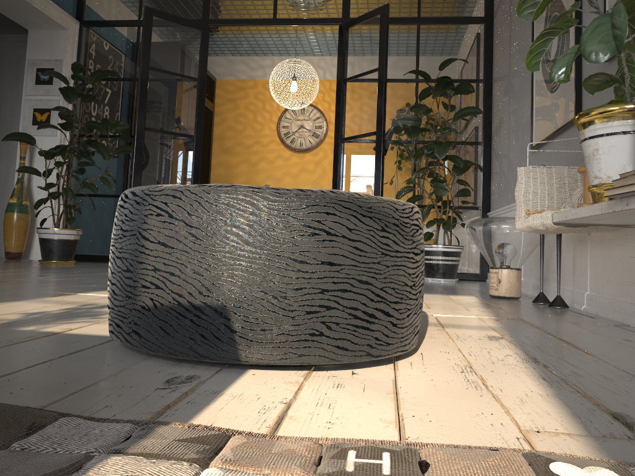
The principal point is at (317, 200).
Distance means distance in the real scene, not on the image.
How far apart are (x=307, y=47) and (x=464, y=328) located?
252 inches

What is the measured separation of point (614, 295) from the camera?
7.08ft

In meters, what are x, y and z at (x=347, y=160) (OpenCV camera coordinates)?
(0.27, -0.36, 4.90)

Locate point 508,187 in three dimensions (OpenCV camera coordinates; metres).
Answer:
(1.44, -0.10, 4.14)

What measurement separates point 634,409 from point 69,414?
813 millimetres

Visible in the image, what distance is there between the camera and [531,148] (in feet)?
11.1

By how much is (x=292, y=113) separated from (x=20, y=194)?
3.88m

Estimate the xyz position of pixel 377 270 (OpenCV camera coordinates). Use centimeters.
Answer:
(12, 13, 105)

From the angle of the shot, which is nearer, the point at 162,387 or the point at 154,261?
the point at 162,387

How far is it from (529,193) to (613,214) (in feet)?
3.15

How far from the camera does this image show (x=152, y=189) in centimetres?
107

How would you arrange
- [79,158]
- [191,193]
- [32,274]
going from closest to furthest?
[191,193]
[32,274]
[79,158]

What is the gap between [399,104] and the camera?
501 cm

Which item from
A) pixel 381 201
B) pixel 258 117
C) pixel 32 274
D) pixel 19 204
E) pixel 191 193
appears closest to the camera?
pixel 191 193

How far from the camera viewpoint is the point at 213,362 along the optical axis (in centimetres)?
105

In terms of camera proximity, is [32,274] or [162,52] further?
[162,52]

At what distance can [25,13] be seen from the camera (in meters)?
4.96

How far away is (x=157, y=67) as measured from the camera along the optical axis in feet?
16.3

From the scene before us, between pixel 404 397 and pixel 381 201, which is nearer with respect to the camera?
pixel 404 397

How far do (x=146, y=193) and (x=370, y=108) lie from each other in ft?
12.5

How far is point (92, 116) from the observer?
17.6 ft

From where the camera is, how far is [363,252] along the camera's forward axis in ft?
3.38

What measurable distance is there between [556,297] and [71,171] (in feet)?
12.7
